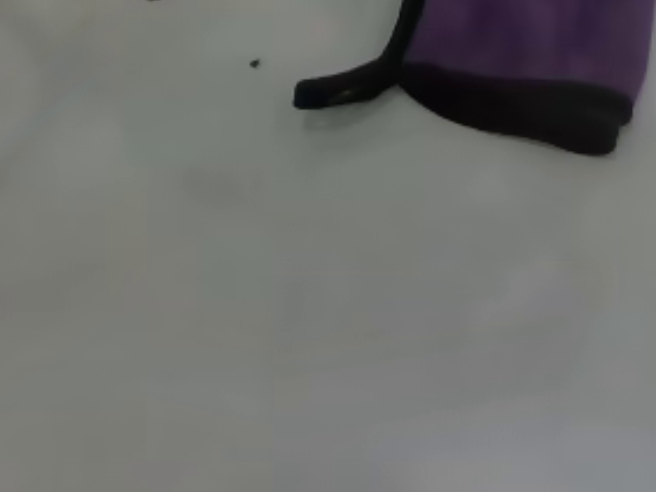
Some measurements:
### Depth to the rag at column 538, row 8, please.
about 579 mm

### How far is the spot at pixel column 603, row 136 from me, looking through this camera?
about 549 mm

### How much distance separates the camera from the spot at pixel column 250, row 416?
about 525 mm

